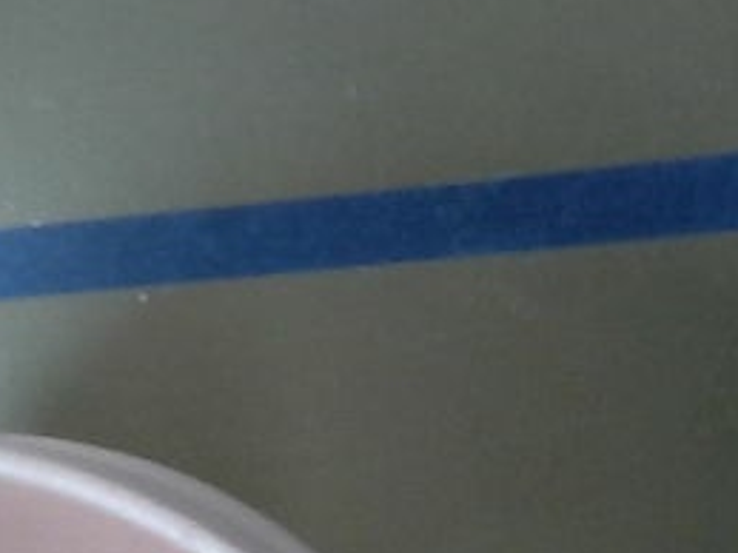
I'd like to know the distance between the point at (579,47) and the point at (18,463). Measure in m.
About 0.088 metres
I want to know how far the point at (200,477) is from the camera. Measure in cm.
About 19.2 centimetres
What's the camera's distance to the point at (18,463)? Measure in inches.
About 6.5 inches
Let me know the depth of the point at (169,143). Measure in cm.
About 18.2 centimetres
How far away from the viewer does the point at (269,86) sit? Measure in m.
About 0.178 metres
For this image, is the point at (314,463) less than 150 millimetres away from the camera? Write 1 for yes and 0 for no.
0
